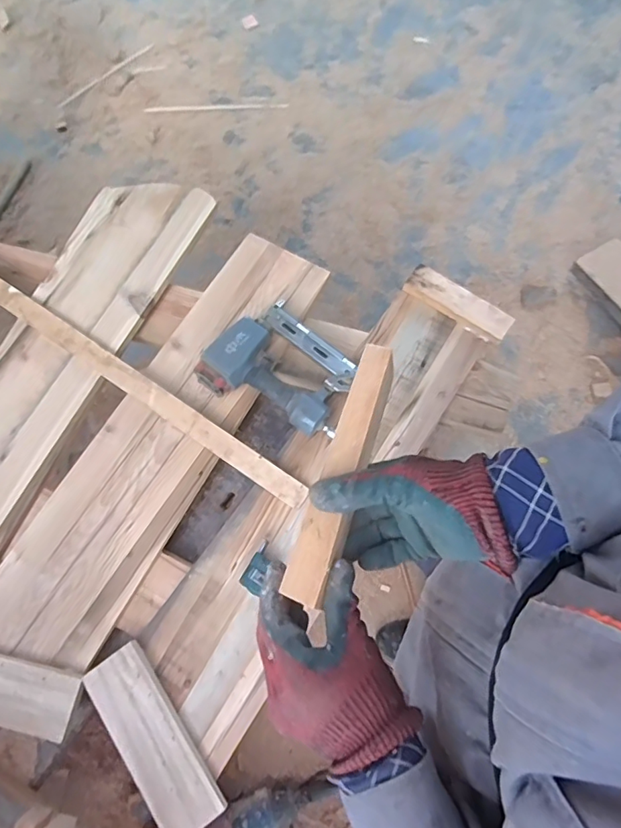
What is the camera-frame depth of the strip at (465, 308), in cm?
97.9
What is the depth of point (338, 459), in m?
0.41
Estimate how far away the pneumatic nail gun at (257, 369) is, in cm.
94.8
